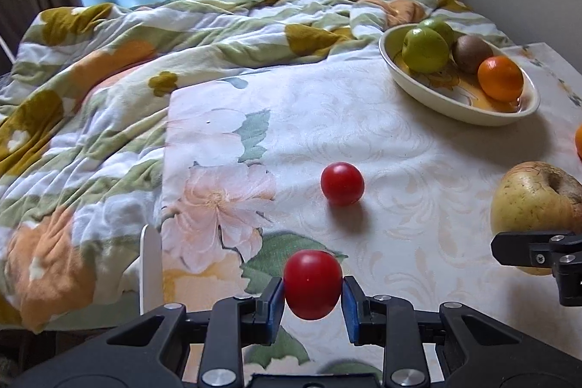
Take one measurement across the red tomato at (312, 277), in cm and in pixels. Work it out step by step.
True size ≈ 3.1 cm
Opposite edges: (312, 250), (312, 319)
Apparent size = 319 - 250 = 69 px
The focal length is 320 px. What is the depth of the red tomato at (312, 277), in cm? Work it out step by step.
Distance = focal length · true size / apparent size = 320 · 3.1 / 69 = 14.4 cm
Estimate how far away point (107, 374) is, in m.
0.054
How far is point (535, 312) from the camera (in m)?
0.183
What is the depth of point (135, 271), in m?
0.426
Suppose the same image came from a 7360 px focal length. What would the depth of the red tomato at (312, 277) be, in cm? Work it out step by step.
Distance = focal length · true size / apparent size = 7360 · 3.1 / 69 = 330.7 cm
